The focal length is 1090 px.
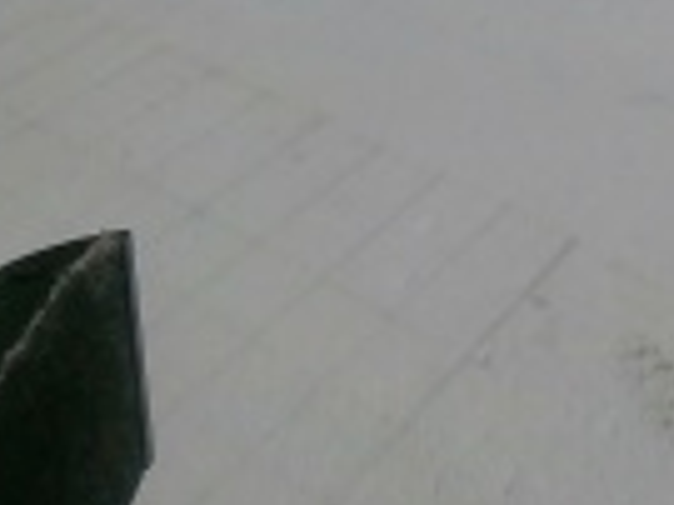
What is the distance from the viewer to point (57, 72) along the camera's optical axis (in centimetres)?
31.1

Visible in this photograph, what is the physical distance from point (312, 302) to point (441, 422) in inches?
1.72

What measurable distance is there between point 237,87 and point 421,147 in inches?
2.25

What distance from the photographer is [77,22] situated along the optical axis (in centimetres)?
33.1

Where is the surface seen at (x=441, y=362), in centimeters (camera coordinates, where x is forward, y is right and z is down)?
(22.9, 2.3, 2.3)

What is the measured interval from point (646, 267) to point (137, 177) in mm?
127

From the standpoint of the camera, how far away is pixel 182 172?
27.8 cm

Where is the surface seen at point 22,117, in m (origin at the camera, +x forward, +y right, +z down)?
(0.295, -0.082, -0.036)

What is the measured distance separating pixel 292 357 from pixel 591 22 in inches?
6.52

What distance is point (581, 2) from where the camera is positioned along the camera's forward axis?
343mm

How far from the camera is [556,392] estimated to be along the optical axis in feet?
0.730

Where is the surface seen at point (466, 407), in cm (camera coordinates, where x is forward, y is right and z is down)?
(22.0, 2.7, 3.1)

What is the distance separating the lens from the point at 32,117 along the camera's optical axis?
0.295m

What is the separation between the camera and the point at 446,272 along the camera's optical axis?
9.81 inches

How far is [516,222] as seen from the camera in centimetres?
26.3

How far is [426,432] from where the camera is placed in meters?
0.215

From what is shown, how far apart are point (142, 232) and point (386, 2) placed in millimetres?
126

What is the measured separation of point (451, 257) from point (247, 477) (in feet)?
0.247
